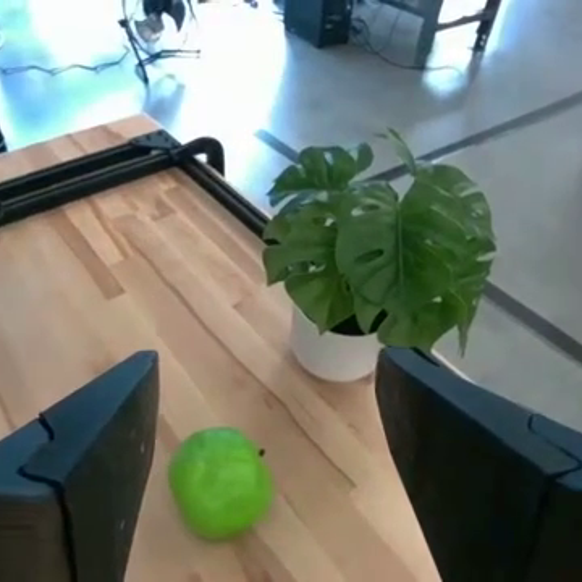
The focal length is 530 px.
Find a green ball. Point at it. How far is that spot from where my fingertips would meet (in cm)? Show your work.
Where the fingertips would meet: at (280, 377), depth ≈ 10.9 cm
Green ball: at (220, 477), depth ≈ 37.0 cm
Ahead = object depth - fingertip depth = 37.0 - 10.9 = 26.1 cm
Right of the fingertips ≈ -1.7 cm
Down from the fingertips ≈ 11.5 cm
Total distance = √(ahead² + right² + down²) = √(26.1² + (-1.7)² + 11.5²) = 28.6 cm
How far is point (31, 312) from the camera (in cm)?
57.9
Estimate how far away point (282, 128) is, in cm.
271.5
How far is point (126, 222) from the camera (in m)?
0.696
